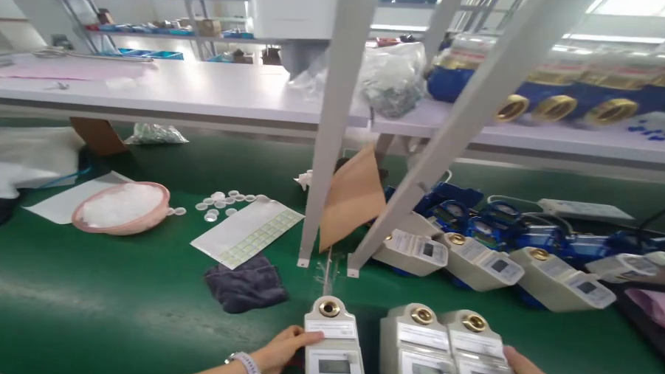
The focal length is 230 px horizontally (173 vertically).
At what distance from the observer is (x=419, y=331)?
1.254 ft

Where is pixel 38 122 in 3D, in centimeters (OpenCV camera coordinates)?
(-101.4, -30.6, 68.1)

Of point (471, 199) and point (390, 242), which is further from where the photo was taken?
point (471, 199)

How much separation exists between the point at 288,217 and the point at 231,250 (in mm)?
219

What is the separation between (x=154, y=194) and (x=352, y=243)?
606 mm

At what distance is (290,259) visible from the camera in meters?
0.585

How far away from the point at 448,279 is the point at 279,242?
45.3 centimetres

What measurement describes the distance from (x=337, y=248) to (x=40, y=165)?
3.423 ft

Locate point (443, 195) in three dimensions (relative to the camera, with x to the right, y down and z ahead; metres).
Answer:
(0.354, 0.044, 0.837)

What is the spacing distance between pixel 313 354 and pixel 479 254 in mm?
465

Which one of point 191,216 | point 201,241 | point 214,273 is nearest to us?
point 214,273

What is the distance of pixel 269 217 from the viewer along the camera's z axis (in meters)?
0.690

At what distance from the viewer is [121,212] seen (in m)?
0.525

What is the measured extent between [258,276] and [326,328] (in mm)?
233

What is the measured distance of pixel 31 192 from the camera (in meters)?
0.647

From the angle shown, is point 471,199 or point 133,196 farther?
point 471,199

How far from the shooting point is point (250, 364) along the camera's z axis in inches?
10.54

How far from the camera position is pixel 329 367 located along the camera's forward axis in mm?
300

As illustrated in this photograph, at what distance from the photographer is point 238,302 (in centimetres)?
43.6

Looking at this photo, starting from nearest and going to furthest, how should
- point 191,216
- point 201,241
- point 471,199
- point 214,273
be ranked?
1. point 214,273
2. point 201,241
3. point 191,216
4. point 471,199

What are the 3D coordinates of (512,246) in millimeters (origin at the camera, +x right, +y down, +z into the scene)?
(458, 210, 667)

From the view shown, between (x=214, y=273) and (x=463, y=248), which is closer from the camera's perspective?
(x=214, y=273)

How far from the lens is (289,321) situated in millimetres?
447
